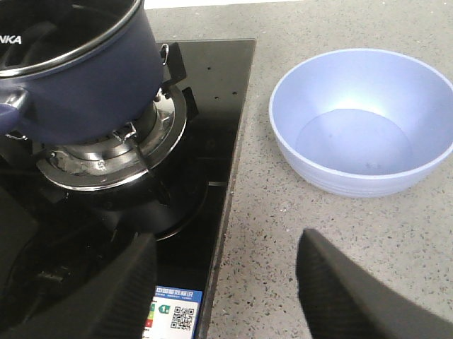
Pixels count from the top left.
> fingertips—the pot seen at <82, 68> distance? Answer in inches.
approximately 8.1 inches
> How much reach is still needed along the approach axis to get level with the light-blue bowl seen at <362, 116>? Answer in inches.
approximately 9.6 inches
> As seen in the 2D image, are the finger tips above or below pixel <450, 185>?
below
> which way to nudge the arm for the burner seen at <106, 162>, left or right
left
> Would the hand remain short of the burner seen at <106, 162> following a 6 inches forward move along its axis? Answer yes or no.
yes
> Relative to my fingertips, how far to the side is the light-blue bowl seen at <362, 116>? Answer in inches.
5.4 inches to the right
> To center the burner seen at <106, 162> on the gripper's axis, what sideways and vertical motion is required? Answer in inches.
5.0 inches to the left, 2.3 inches down
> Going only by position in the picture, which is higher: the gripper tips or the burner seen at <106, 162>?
the burner seen at <106, 162>
